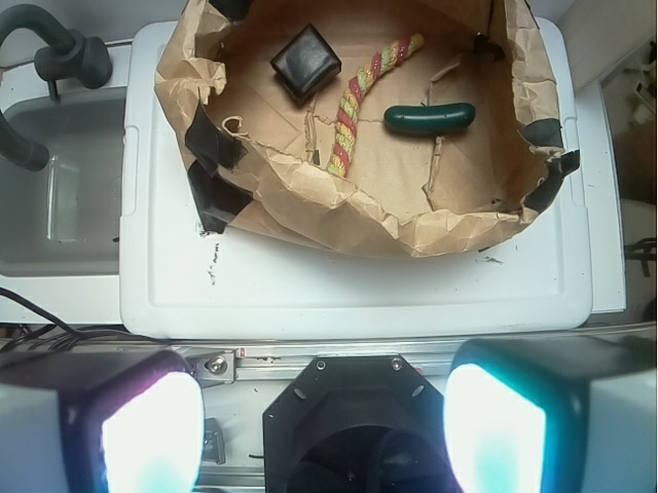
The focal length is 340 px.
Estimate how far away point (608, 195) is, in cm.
29.9
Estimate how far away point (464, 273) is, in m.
0.295
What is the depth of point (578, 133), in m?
0.297
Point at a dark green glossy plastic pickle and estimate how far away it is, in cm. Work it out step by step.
Position in the image: (429, 117)
Edges: (383, 122), (474, 118)
Apparent size = √((474 − 383)² + (122 − 118)²) = 91 px
True size ≈ 7.5 cm
Distance = focal length × true size ÷ apparent size = 340 × 7.5 ÷ 91 = 28.0 cm
